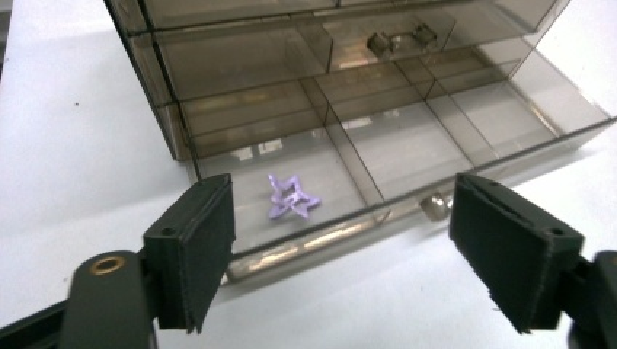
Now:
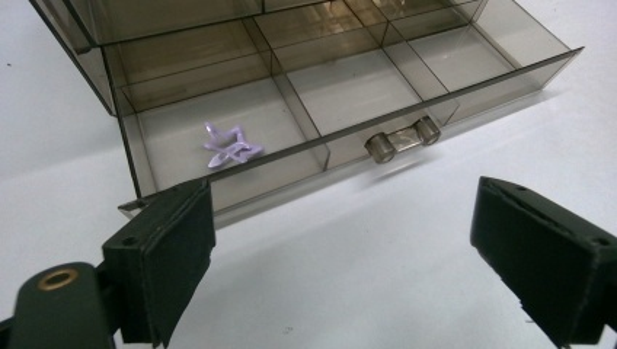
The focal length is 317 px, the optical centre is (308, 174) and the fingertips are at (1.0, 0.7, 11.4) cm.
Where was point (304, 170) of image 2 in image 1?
[362, 226]
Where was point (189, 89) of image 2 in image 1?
[248, 137]
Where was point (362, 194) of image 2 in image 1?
[414, 249]
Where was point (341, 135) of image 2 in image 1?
[401, 198]
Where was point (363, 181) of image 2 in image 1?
[415, 235]
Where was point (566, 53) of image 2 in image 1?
[606, 121]
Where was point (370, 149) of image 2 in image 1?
[425, 207]
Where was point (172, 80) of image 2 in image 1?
[235, 130]
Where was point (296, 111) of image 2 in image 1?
[349, 162]
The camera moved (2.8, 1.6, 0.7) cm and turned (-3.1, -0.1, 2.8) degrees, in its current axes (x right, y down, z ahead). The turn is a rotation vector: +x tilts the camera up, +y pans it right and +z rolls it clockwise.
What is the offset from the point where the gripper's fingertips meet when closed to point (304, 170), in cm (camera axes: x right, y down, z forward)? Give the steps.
In image 1: (362, 226)
Lens distortion: small
With the camera's turn undone = (362, 226) rotated by (3.1, 0.1, -2.8) degrees = (364, 206)
Shift in x = 364 - 304 = 60 px
Pixels from centre = 364 - 308 = 56 px
Depth = (focal length · move right - pixels from centre · move ahead) / shift = (317 · 2.8 - 56 · 0.7) / 60 = (887.6 - 39.2) / 60 = 848.4 / 60 = 14.1 cm
Right of the camera = (x - centre x) · depth / focal length = (304 - 308) · 14.1 / 317 = -0.2 cm
Down from the camera = (y - centre y) · depth / focal length = (170 - 174) · 14.1 / 317 = -0.2 cm
From the fingertips = (right, down, depth) - fingertips = (-0.2, -0.2, 14.1) - (1.0, 0.7, 11.4) = (-1.2, -0.9, 2.7) cm
Would closing now pinch that exact spot? no
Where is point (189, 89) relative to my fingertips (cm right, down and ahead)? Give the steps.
In image 1: (248, 137)
Lens distortion: small
With the camera's turn undone = (248, 137) rotated by (3.1, 0.1, -2.8) degrees = (246, 123)
Shift in x = 246 - 189 = 57 px
Pixels from centre = 246 - 308 = -62 px
Depth = (focal length · move right - pixels from centre · move ahead) / shift = (317 · 2.8 - (-62) · 0.7) / 57 = (887.6 - (-43.4)) / 57 = 931 / 57 = 16.3 cm
Right of the camera = (x - centre x) · depth / focal length = (189 - 308) · 16.3 / 317 = -6.1 cm
Down from the camera = (y - centre y) · depth / focal length = (89 - 174) · 16.3 / 317 = -4.4 cm
From the fingertips = (right, down, depth) - fingertips = (-6.1, -4.4, 16.3) - (1.0, 0.7, 11.4) = (-7.1, -5.1, 4.9) cm
Would closing now pinch that exact spot? no
